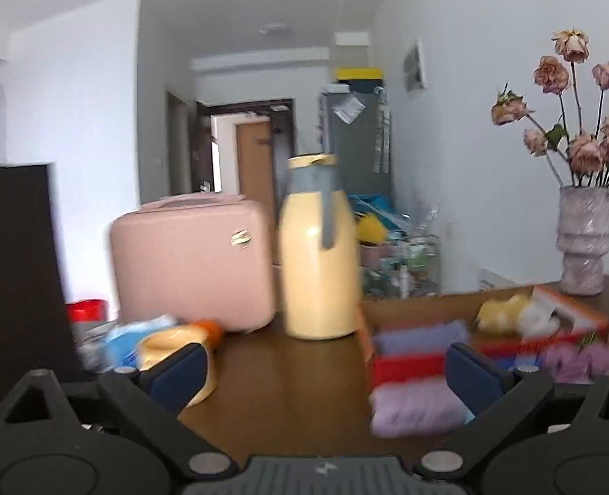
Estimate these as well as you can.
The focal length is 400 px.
how far away is point (280, 146) from the camera in this shot
Use a full sentence.
The depth of point (280, 146) is 4.94 metres.
How far off is point (556, 23) from whoever took this picture? Use a full sentence.
From where the picture was taken, point (556, 23) is about 0.91 metres away.
How long would a straight line from point (89, 179) to point (151, 60) be? Use a full sentence.
In the real scene, point (89, 179) and point (151, 60) are separated by 1.15 metres, point to point.
how far between point (556, 23) and point (280, 146)
Use a full sentence.
The distance of point (556, 23) from point (280, 146) is about 4.21 metres.
distance camera point (44, 36)
Use a full sentence.
From the viewpoint of this photo, point (44, 36) is 2.49 metres away.
